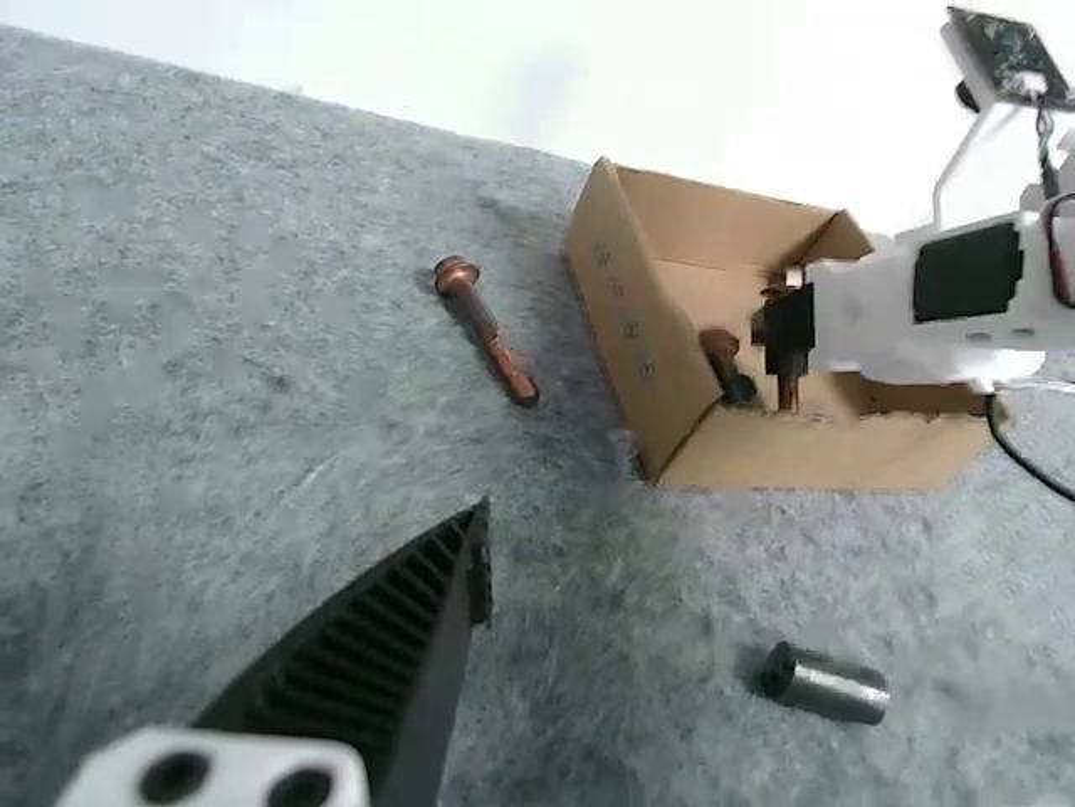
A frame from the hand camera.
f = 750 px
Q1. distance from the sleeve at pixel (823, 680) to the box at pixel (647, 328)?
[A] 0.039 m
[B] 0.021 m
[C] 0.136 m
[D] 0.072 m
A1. [C] 0.136 m

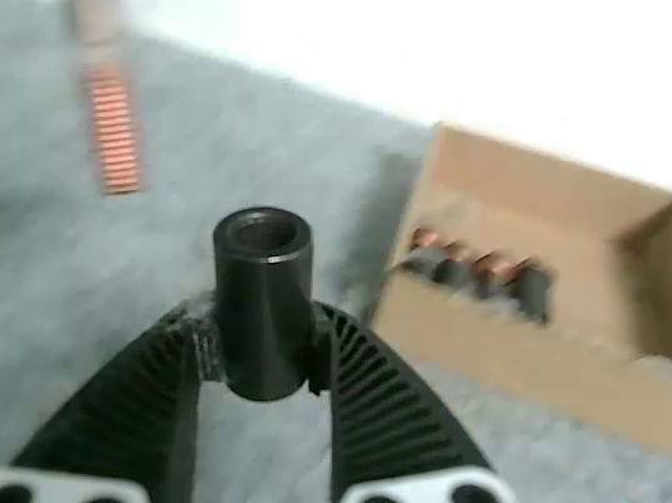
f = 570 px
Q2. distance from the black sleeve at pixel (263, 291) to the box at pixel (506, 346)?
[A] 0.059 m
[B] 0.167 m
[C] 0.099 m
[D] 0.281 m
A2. [B] 0.167 m

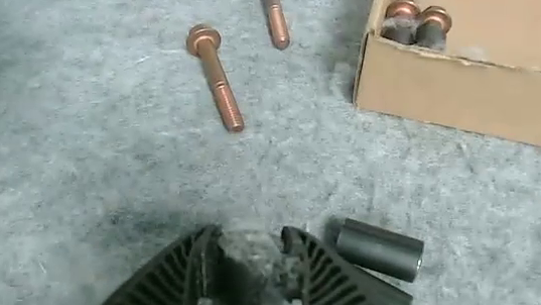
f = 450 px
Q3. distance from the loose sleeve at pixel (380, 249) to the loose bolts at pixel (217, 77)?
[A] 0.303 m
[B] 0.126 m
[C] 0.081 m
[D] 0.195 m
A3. [B] 0.126 m

